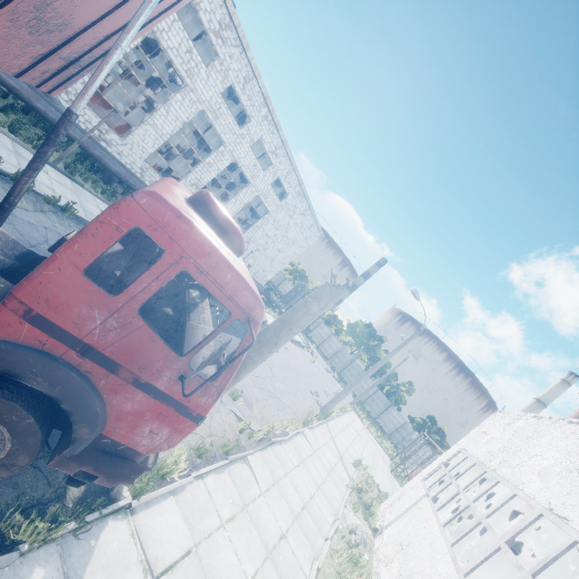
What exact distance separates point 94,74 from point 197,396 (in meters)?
3.64

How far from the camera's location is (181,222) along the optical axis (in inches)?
103

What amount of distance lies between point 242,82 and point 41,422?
22.0m

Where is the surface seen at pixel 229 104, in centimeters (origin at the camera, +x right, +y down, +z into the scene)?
(-642, -1974, 3089)

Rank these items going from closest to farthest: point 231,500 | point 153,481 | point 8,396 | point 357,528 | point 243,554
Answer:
point 8,396
point 153,481
point 243,554
point 231,500
point 357,528

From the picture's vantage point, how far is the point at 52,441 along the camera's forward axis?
408 centimetres

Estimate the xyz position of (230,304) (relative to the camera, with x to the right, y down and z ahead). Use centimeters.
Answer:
(-62, 16, 302)

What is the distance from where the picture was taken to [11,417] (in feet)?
9.35

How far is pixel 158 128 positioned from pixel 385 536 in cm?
2393

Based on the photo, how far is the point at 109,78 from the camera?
44031mm

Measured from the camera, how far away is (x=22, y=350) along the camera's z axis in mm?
2525

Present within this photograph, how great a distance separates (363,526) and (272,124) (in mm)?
25053

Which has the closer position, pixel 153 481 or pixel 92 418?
pixel 92 418

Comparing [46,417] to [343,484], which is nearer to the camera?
[46,417]

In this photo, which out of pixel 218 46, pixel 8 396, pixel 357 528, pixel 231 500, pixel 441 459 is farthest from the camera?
pixel 218 46

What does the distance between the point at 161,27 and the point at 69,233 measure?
54.8 ft

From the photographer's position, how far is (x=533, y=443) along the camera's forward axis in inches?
364

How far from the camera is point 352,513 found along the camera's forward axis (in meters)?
11.5

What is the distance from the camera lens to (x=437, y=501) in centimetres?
1310

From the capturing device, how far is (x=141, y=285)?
2.65 m

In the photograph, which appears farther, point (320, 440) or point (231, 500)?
point (320, 440)

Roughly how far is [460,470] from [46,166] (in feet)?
72.8

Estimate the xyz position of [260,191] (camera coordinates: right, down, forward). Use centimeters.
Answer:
(-272, -906, 2673)
